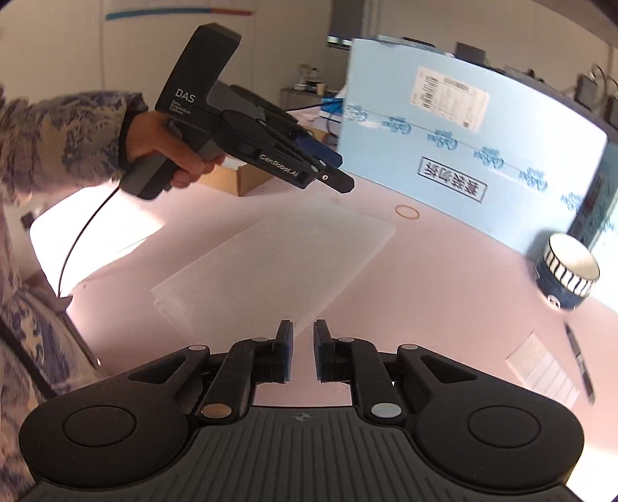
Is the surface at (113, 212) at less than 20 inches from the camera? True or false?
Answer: true
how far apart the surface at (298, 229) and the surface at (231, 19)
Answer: 76.7 inches
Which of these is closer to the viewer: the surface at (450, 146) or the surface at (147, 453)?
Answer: the surface at (147, 453)
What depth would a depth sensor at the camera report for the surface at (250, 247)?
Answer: 13.9 inches
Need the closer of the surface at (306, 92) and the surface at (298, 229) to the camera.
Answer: the surface at (298, 229)
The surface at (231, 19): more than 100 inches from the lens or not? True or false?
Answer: false
